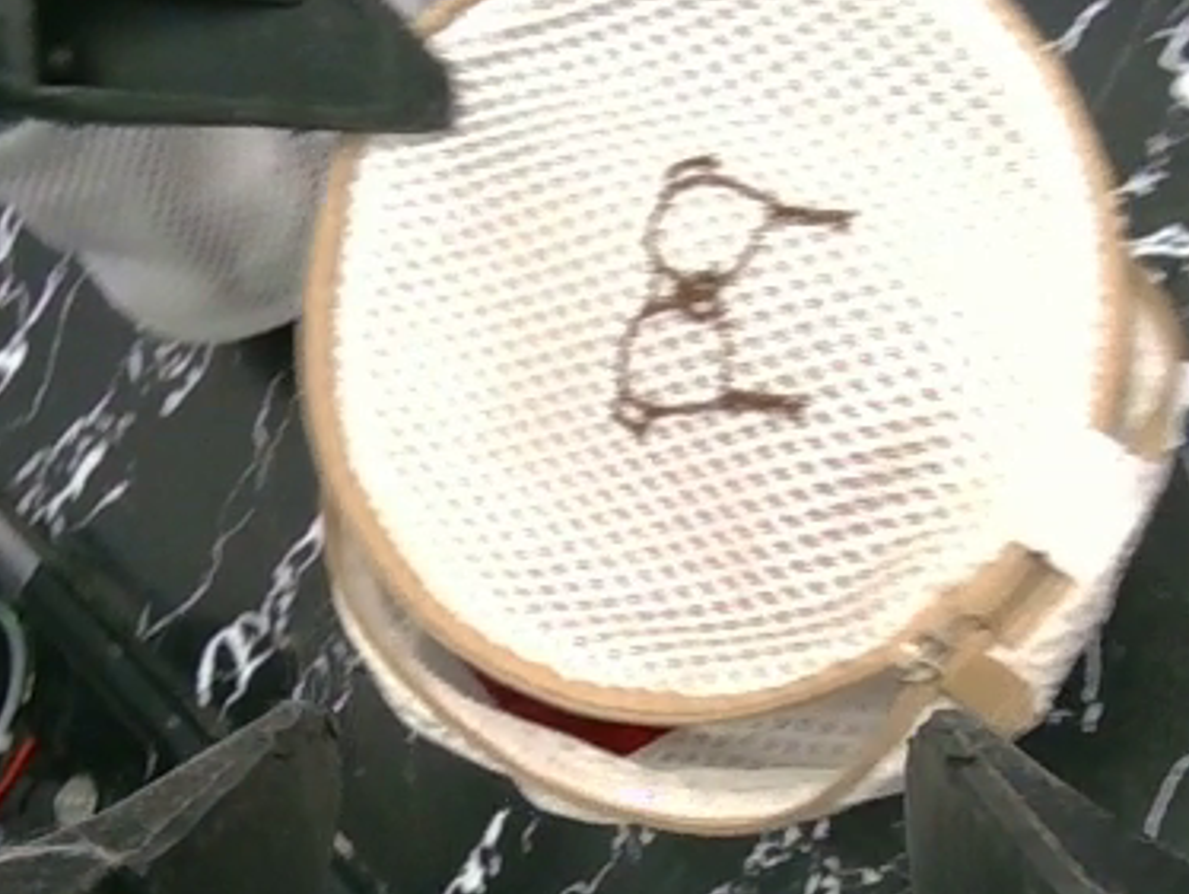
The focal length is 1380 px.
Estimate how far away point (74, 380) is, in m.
0.567
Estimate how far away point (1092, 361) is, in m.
0.237
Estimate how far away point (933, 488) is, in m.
0.240
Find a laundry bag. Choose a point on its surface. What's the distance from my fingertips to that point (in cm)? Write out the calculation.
Where the fingertips would meet: at (613, 737), depth ≈ 14.9 cm
Laundry bag: at (745, 335), depth ≈ 25.6 cm
Forward = object depth - fingertip depth = 25.6 - 14.9 = 10.7 cm
Right of the fingertips ≈ 1.9 cm
Down from the fingertips ≈ -6.2 cm
Straight-line distance = √(forward² + right² + down²) = √(10.7² + 1.9² + (-6.2)²) = 12.5 cm
